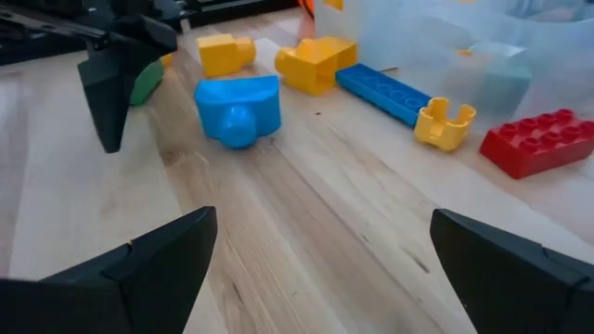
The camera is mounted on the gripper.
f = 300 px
how much to move the arm left or right and up or down so it lines up with the long blue brick at [385, 91]
Report lengths in millimetres. -> Right 63 millimeters; up 27 millimeters
Need depth of the red brick at [537, 140] from the camera. Report lengths in millimetres. -> 184 millimeters
What's the straight-line gap from fingertip to the blue block in millimetres? -> 134 millimeters
To point the jaws dead-on at the red brick at [537, 140], how much should they move horizontally and vertically in the end effector's frame in millimetres? -> Right 137 millimeters; up 7 millimeters
At what distance from the camera does the long blue brick at [385, 91] appear in millimetres? -> 256 millimeters
